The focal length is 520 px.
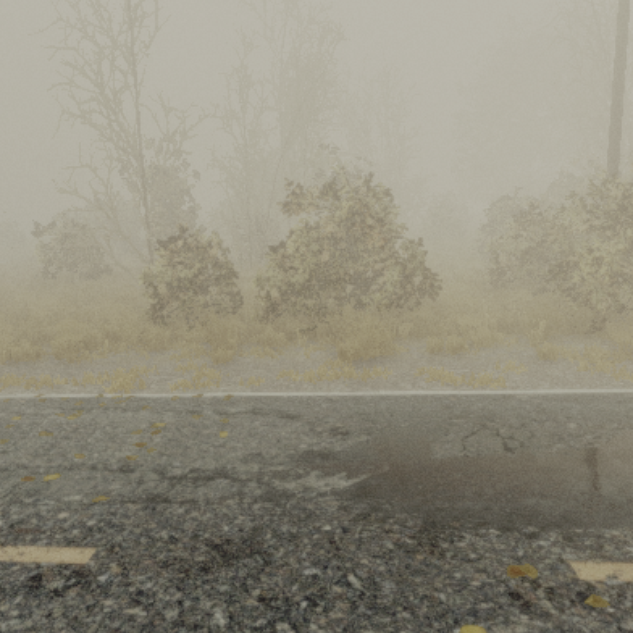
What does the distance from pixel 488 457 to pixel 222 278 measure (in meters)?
7.85

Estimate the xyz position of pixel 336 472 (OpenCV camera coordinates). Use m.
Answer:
(0.18, 1.50, 5.03)

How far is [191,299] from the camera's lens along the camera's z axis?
1203 centimetres

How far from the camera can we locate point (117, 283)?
1837 centimetres

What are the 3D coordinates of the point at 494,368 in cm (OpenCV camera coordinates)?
(286, 84, 860)

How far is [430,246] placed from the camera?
2604 centimetres

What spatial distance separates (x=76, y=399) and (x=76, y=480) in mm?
2669

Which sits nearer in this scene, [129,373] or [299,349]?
[129,373]

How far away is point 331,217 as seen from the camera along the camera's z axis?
444 inches

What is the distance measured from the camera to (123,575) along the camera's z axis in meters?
3.66

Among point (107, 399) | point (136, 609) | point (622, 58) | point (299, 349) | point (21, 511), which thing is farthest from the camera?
point (622, 58)

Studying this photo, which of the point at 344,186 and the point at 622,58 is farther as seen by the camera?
the point at 622,58

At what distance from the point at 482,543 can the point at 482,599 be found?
580 mm

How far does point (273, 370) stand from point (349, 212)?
451 centimetres

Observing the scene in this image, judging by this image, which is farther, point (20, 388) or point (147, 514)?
point (20, 388)

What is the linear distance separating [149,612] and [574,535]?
3.13 m

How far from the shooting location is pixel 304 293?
1100 cm

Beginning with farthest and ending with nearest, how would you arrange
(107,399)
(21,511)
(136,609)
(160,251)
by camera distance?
(160,251), (107,399), (21,511), (136,609)

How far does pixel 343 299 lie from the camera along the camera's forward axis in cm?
1156

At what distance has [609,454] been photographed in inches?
208

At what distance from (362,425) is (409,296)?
5.99 meters

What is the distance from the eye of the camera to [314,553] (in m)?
3.88
